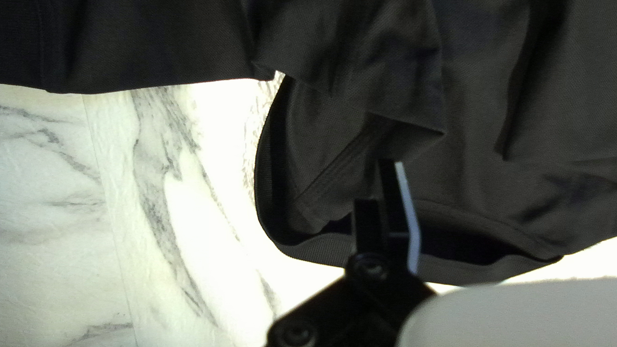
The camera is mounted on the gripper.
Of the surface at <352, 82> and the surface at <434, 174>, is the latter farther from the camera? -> Yes
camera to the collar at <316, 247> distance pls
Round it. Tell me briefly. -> The collar at <316, 247> sits 0.28 m from the camera.
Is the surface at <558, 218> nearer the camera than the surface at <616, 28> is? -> No
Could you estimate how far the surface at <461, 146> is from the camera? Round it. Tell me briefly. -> From where the picture was taken, the surface at <461, 146> is about 0.25 m away.
